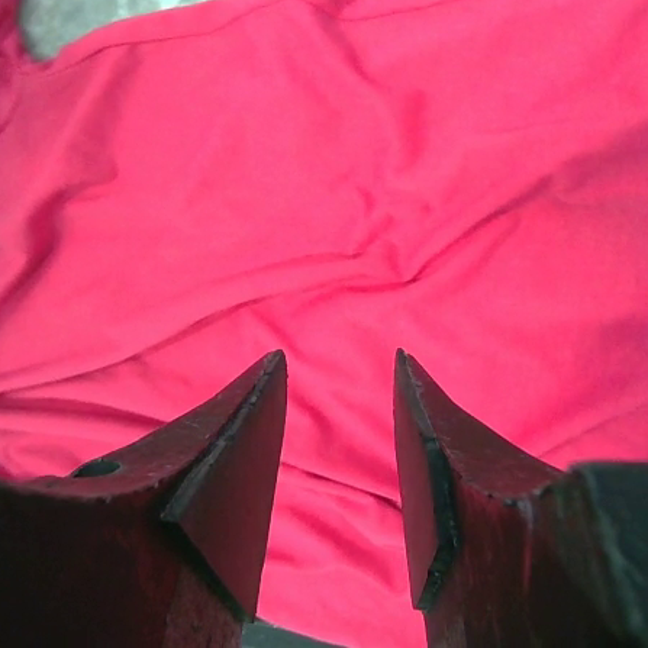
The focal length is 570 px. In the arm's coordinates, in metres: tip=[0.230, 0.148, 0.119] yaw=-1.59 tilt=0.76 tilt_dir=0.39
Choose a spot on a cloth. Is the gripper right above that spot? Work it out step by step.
Cloth: at (522, 173)
Going straight down, the gripper lands at: (437, 295)
Offset right in the picture ≈ 0.033 m
Offset up in the picture ≈ 0.052 m
Picture right, in the arm's axes = (cos(yaw), sin(yaw)) = (cos(-1.59), sin(-1.59)) = (-0.019, -1.000)
Picture up, in the arm's axes = (-sin(yaw), cos(yaw)) = (1.000, -0.019)
Move = offset right · picture right + offset up · picture up = 0.033 · (-0.019, -1.000) + 0.052 · (1.000, -0.019) = (0.051, -0.034) m
New position = tip + move = (0.230, 0.148) + (0.051, -0.034) = (0.281, 0.114) m
Distance to move = √(0.051² + (-0.034)²) = 0.061 m
Lined up (within 0.02 m)? 0.061 ≥ 0.02, so no
